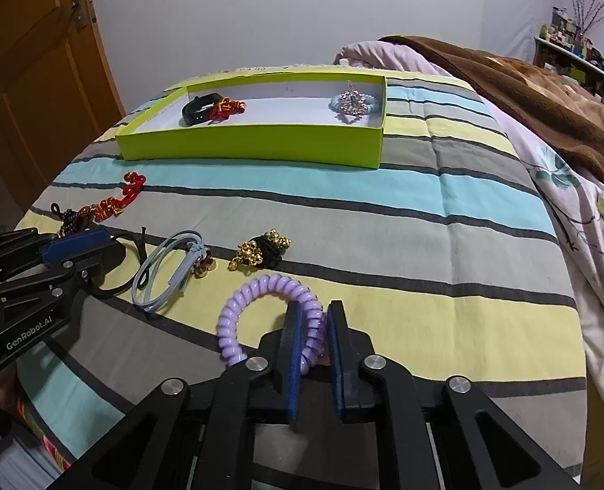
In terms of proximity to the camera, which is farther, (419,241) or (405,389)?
(419,241)

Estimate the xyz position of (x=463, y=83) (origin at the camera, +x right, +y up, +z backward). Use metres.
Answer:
(0.259, 0.262, -0.332)

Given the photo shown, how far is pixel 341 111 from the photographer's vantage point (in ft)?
0.849

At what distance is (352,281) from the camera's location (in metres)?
0.138

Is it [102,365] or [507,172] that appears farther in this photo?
[507,172]

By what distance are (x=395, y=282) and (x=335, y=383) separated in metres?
0.074

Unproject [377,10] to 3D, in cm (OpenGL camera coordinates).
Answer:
(36.6, 118.5, -96.6)

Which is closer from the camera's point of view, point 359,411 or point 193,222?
point 359,411

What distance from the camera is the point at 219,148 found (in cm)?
21.6

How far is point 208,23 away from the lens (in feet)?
2.949

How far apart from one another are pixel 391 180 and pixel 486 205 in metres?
0.072

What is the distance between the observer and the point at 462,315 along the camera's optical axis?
0.115m

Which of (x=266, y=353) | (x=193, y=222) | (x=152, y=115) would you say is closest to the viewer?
(x=266, y=353)

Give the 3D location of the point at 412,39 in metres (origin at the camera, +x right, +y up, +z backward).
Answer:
(0.286, 0.543, -0.529)

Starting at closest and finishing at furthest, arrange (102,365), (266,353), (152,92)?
(266,353)
(102,365)
(152,92)

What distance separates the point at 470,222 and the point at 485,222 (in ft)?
0.039

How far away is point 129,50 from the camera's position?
34.28 inches

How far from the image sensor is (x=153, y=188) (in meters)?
0.214

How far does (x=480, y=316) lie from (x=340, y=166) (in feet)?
0.468

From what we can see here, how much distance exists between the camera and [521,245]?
0.442ft

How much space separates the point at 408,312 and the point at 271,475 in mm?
97

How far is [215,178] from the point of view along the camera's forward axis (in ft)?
0.685

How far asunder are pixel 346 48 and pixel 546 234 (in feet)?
2.394
